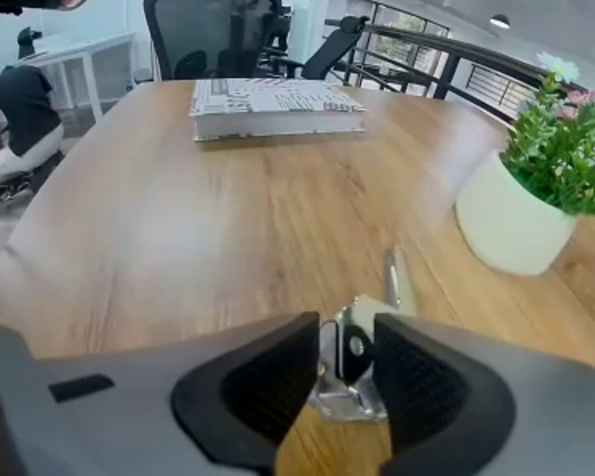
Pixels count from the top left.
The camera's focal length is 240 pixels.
How far off is pixel (256, 147) from whoever took this picture?
Answer: 28.1 centimeters.
Compare the depth of pixel (275, 138) and pixel (496, 144); which is closer to the camera?
Answer: Pixel (275, 138).
Which is the more distant of pixel (376, 27) and the table at (227, 213)?
Answer: Pixel (376, 27).
Depth to the glossy white plant pot at (519, 222), please.
Answer: 14.7 centimeters.
From this vantage point, how far off is pixel (154, 270)?
Answer: 16.6 centimeters.
